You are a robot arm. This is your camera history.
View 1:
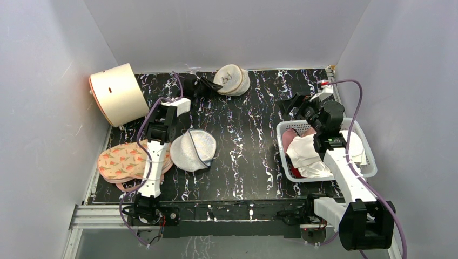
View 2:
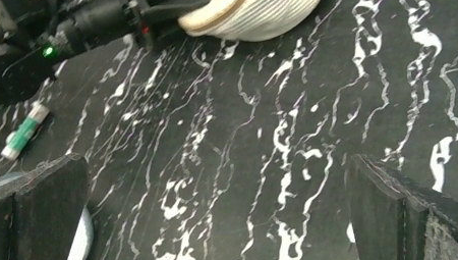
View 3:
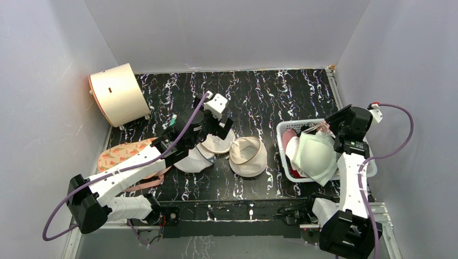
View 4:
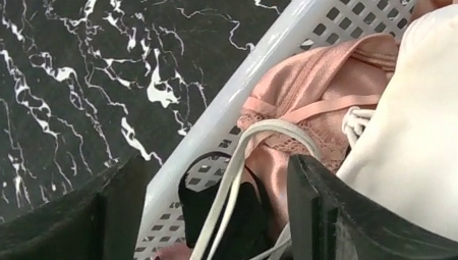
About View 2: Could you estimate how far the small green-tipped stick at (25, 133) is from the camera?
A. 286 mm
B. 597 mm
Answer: B.
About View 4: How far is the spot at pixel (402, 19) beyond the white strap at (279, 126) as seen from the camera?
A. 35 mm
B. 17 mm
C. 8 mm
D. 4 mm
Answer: A.
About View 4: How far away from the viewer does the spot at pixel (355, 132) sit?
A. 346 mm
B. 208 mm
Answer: B.
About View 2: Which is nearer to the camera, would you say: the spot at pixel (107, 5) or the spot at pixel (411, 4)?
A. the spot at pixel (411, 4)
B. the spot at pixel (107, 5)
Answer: A.
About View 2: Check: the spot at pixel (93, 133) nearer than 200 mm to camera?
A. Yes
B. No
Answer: B.
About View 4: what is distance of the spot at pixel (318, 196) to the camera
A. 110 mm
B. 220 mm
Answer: A.
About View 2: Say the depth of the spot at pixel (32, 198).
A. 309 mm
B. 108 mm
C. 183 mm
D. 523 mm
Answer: B.
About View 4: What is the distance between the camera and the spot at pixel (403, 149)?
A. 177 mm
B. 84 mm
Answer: A.
